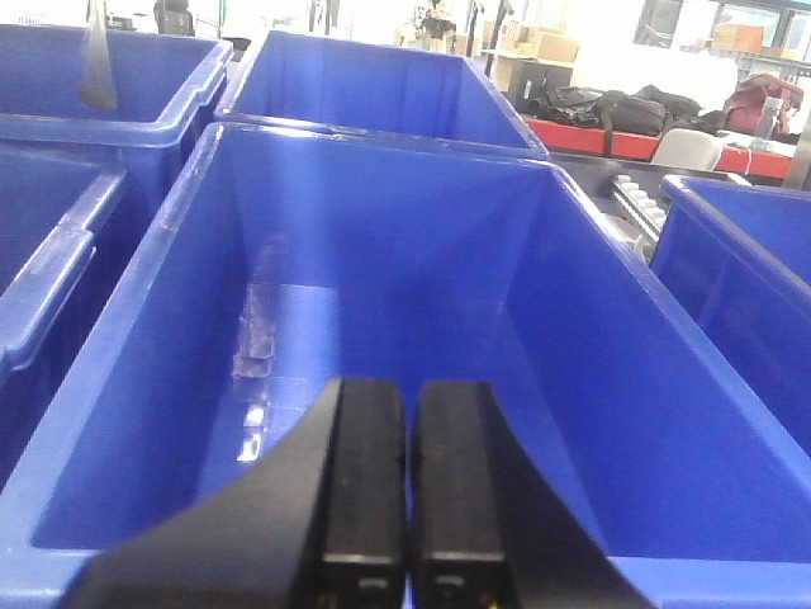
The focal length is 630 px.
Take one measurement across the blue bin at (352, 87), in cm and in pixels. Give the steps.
True span ≈ 34.7 cm
Endpoints: (237, 74), (511, 107)
Apparent span = √((511 - 237)² + (107 - 74)²) = 276 px
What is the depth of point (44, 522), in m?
0.224
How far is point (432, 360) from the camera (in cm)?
59.4
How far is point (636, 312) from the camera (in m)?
0.444
